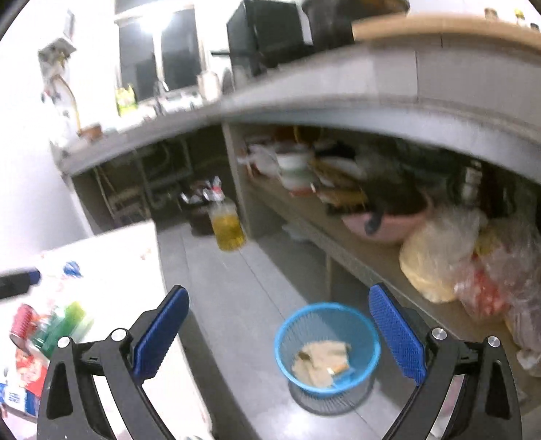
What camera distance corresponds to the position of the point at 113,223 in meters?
1.46

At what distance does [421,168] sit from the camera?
57.1 centimetres

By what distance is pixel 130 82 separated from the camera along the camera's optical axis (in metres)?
1.29

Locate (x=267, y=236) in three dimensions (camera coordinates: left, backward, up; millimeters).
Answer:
(20, -1304, -93)

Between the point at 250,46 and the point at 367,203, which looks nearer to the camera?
the point at 367,203

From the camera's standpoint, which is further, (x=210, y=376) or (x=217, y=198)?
(x=217, y=198)

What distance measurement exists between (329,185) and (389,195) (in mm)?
190

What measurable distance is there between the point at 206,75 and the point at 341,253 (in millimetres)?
1548

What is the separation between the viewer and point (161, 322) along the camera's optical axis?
79 millimetres

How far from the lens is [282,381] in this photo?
0.57m

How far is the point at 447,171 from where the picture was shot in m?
0.53

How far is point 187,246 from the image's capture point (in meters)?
1.33

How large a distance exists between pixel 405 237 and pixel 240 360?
0.64 metres

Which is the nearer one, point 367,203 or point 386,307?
point 386,307

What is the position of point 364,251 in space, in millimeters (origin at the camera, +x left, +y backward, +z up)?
(-226, -507, -75)

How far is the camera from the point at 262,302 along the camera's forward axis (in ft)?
2.89

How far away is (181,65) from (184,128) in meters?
0.90
